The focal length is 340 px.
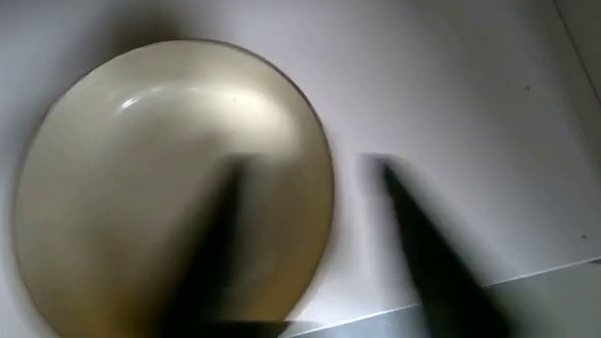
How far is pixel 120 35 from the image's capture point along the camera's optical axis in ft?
0.618

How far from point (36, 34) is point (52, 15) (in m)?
0.015

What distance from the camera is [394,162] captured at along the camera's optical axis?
0.174 meters

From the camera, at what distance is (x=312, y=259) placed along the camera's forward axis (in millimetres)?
148

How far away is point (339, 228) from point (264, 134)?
0.205 feet

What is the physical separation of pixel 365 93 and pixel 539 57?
3.53 inches

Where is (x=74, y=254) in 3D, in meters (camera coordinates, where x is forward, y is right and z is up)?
(0.151, -0.104, -0.039)

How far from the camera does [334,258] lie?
17.6 cm

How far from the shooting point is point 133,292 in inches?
5.94

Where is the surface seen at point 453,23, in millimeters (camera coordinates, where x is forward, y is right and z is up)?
(177, 78, 75)

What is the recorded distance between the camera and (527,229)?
0.570 feet

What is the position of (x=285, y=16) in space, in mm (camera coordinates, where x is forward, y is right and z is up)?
(178, -8, 81)

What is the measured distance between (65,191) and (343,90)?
0.142 meters

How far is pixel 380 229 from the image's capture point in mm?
176

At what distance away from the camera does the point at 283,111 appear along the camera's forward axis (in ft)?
0.514

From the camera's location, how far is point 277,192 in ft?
0.505

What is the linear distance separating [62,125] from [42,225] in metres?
0.048

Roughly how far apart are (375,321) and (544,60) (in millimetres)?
158
